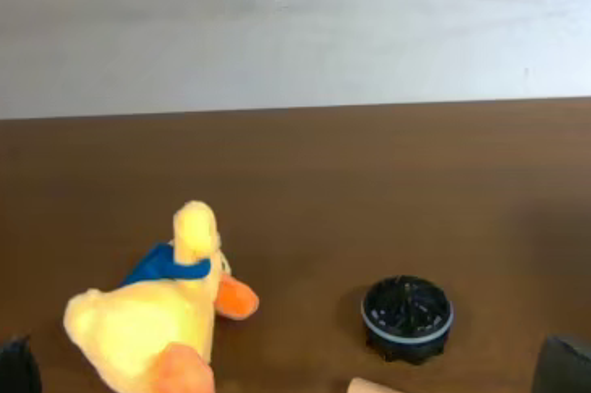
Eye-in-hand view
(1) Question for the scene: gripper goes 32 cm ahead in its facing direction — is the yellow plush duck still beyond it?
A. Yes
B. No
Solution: B
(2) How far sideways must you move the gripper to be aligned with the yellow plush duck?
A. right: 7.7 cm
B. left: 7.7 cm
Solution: B
